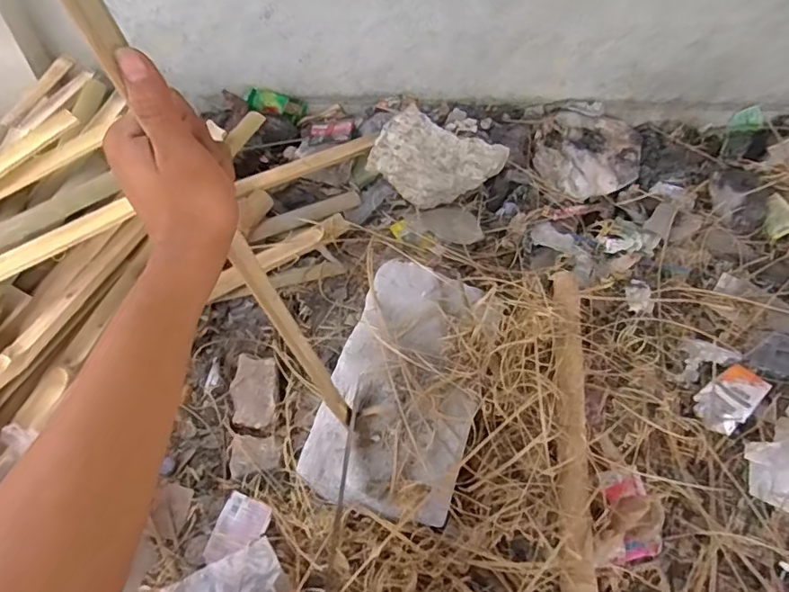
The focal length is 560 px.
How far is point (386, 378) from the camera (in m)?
0.731
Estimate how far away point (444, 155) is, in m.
0.997
